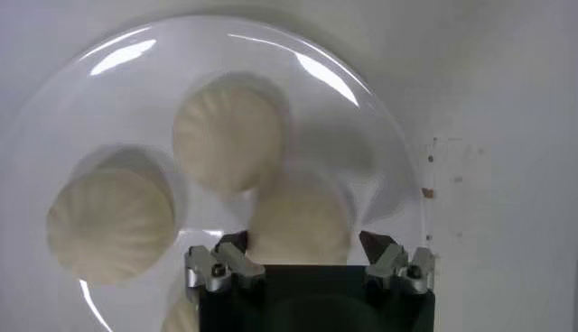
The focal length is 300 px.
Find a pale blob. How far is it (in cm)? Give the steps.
Location: (109, 224)
Opposite edges: (105, 172), (115, 281)
Span in pixels = sqrt((115 - 105)^2 + (281 - 172)^2) = 109 px
True span: about 7.9 cm
Distance from the camera = focal length * true span / span in pixels = 300 * 7.9 / 109 = 21.7 cm
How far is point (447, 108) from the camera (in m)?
0.25
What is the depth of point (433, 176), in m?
0.25
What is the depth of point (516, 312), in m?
0.25
